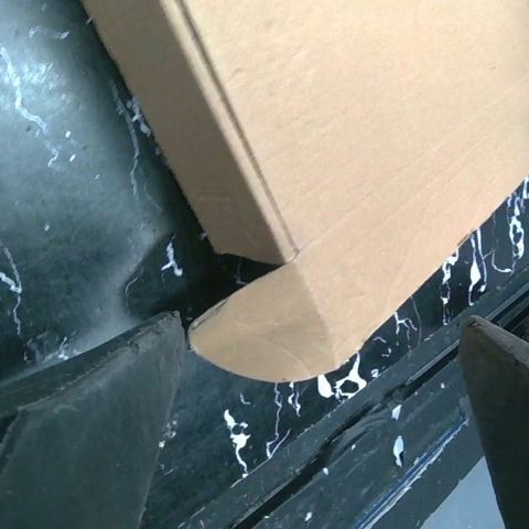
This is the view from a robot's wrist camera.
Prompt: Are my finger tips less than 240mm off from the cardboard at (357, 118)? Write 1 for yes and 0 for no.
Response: 1

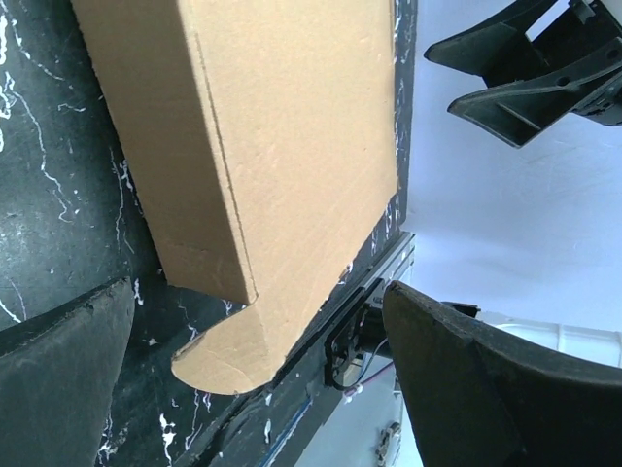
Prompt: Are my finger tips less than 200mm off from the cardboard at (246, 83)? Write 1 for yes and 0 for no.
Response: 1

